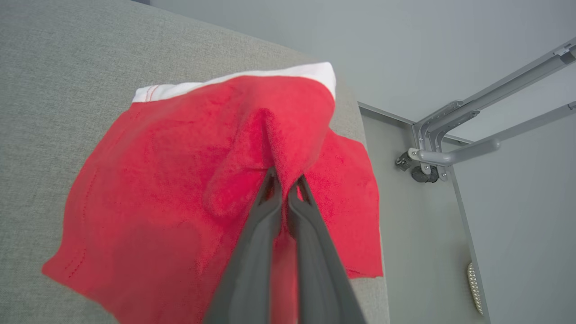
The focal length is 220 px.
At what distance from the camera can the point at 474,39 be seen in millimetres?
566

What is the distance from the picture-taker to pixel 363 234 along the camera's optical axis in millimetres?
210

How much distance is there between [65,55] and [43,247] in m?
0.154

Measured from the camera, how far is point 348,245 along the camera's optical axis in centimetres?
20.0

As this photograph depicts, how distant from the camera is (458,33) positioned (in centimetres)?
55.8

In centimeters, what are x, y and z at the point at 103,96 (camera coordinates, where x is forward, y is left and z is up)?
(17.6, 14.8, 5.0)

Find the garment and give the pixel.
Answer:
(180, 180)

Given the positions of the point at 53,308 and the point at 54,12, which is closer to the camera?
the point at 53,308

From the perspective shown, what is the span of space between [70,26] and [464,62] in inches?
33.89

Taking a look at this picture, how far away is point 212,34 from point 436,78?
707 mm

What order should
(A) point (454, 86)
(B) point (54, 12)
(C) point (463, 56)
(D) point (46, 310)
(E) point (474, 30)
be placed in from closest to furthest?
(D) point (46, 310), (B) point (54, 12), (E) point (474, 30), (C) point (463, 56), (A) point (454, 86)

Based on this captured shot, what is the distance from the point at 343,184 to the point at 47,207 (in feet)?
0.734

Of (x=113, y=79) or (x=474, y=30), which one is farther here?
(x=474, y=30)

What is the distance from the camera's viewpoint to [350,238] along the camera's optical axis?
20.3 centimetres

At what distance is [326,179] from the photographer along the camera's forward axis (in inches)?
8.07

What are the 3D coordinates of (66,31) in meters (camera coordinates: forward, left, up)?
(0.186, 0.195, 0.113)

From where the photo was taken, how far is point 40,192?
0.137 meters

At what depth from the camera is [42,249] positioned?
5.06 inches
